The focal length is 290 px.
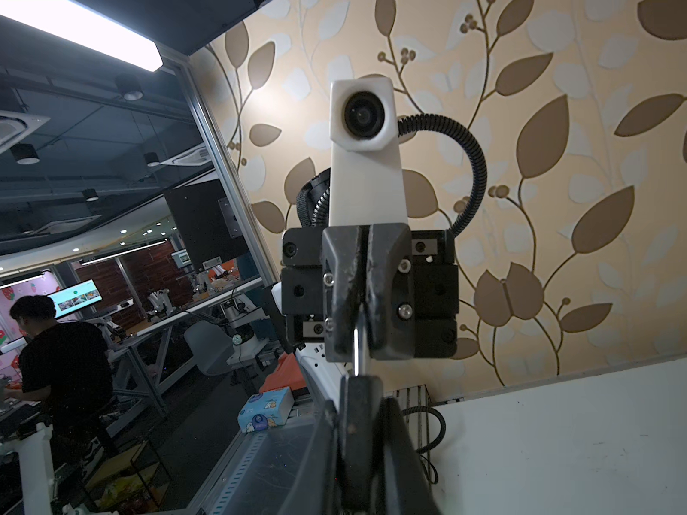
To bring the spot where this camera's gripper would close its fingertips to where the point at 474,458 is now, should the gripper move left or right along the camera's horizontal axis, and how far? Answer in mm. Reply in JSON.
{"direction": "right", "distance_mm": 244}

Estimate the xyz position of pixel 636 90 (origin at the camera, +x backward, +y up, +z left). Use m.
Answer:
(-0.506, 0.299, -0.559)

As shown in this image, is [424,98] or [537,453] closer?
[537,453]

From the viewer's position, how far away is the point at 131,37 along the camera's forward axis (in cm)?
53.3

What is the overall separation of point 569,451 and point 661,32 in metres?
0.724

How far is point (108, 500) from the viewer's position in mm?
1903

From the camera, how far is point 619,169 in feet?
1.783

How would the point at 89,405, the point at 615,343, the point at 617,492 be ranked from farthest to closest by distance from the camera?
the point at 89,405, the point at 615,343, the point at 617,492

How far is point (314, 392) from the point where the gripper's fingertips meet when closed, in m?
0.439

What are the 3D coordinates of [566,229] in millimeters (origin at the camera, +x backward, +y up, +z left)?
(-594, 57, -484)

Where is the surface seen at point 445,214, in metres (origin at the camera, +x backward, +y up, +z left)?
(-0.649, 0.094, -0.239)

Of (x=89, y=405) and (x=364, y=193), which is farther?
(x=89, y=405)

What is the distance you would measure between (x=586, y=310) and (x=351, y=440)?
782mm

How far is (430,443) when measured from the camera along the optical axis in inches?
22.88

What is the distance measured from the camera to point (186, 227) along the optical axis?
2.696 ft

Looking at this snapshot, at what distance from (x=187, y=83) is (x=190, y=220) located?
32.1cm

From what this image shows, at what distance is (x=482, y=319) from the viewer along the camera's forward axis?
2.258ft

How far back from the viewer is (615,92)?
20.29 inches

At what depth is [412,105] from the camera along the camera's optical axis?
2.009ft

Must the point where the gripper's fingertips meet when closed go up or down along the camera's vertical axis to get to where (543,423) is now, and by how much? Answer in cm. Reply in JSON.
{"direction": "down", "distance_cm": 25.2}

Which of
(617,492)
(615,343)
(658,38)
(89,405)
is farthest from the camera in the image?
(89,405)

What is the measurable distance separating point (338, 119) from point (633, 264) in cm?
76.2

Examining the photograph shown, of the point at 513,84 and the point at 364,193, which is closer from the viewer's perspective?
the point at 364,193

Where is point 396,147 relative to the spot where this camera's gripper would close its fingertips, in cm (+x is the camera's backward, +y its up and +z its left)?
(-6.3, 10.6, -2.5)

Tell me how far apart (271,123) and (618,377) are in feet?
3.003

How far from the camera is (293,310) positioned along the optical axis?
174 millimetres

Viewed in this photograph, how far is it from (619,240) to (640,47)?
344 millimetres
